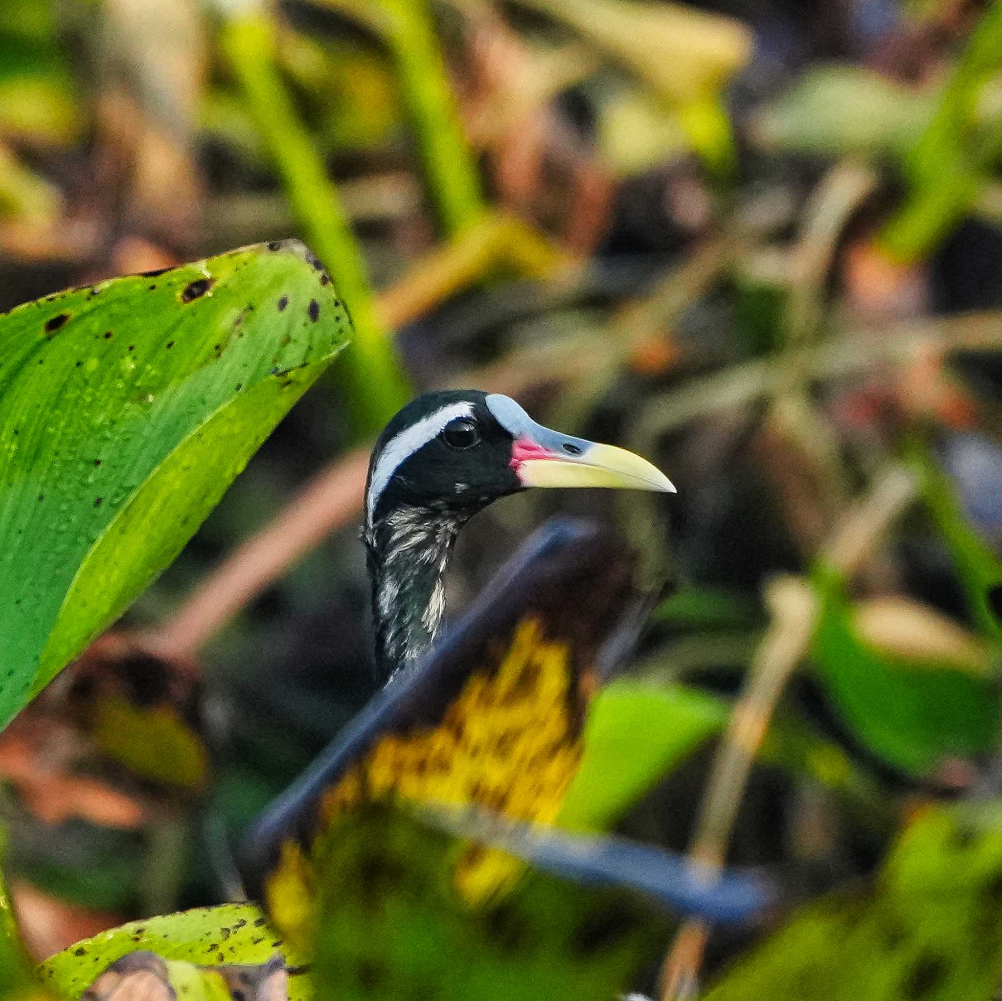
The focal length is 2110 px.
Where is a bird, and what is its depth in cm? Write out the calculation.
Location: (452, 488)
Opposite edges: (371, 582), (542, 425)
Size in pixels = √((542 − 371)² + (582 − 425)²) = 232 px
Real size ≈ 4.6 cm
Depth = focal length × real size / size in pixels = 2110 × 4.6 / 232 = 41.8 cm
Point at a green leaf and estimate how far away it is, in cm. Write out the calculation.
Location: (634, 746)
Opposite edges: (556, 822), (694, 690)
Size in pixels = √((694 − 556)² + (822 − 690)²) = 191 px
Real size ≈ 4.5 cm
Depth = focal length × real size / size in pixels = 2110 × 4.5 / 191 = 49.7 cm
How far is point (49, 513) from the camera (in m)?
0.361
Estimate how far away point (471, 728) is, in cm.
34.0
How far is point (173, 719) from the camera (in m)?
0.556
